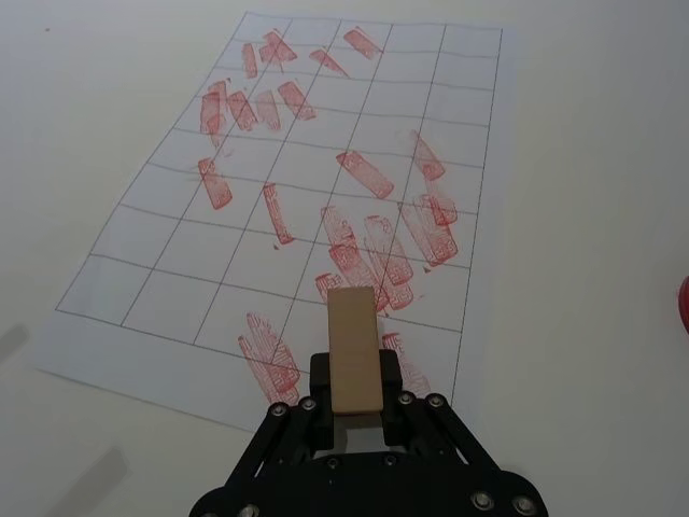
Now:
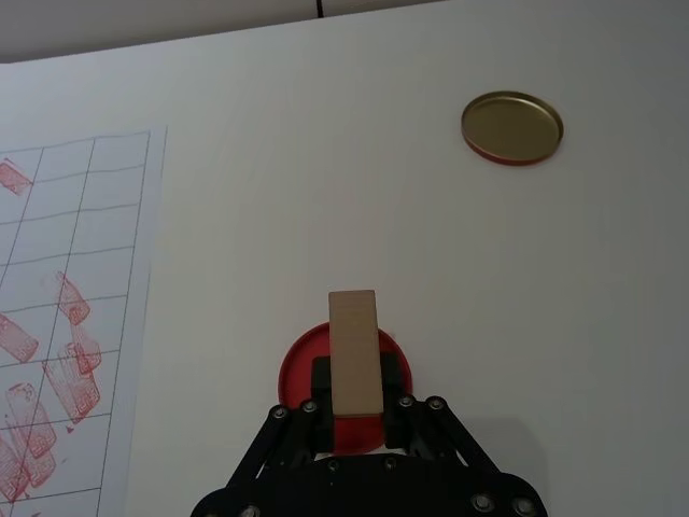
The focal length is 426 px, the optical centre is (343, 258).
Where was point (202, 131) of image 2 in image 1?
[561, 39]
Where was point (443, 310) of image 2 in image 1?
out of view
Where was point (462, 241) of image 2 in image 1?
out of view
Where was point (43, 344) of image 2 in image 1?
[398, 188]
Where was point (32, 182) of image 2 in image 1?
[382, 51]
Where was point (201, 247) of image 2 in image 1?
[563, 143]
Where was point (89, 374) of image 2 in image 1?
[446, 227]
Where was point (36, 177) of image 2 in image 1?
[385, 47]
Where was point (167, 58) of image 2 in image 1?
out of view
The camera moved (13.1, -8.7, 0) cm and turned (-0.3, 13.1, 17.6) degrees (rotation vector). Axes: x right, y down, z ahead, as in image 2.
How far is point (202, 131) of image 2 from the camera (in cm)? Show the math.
Match in image 1: (561, 39)
Lens distortion: small
Corrected for the turn = (561, 39) rotated by (0.3, -13.1, -17.6) degrees = (382, 13)
Parallax in x = 382 − 202 = 180 px
Pixels from centre = 382 − 343 = 39 px
Depth = (focal length × move right − pixels from centre × move ahead) / parallax = (426 × 13.1 − 39 × 0) / 180 = (5580.6 − 0) / 180 = 5580.6 / 180 = 31.0 cm
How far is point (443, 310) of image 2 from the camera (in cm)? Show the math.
Match in image 1: out of view, so can't triangulate
Estimated depth ≈ 23.5 cm
